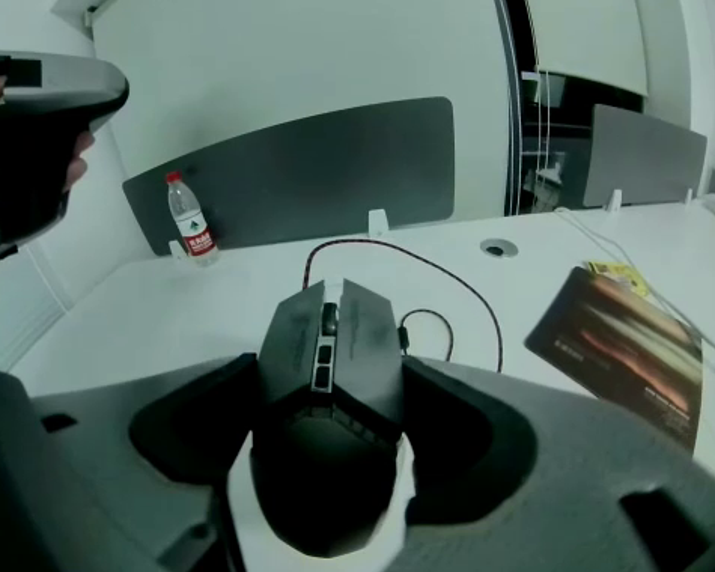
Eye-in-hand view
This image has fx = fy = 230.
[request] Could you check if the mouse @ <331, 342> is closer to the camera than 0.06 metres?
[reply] no
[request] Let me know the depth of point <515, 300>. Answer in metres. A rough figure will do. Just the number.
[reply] 0.27
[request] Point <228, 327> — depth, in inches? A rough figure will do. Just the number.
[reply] 12
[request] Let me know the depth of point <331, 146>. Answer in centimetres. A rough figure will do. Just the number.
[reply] 35
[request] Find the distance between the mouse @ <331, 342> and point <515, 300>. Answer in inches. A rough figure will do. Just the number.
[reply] 11
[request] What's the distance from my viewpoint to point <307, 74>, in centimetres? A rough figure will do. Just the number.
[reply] 38
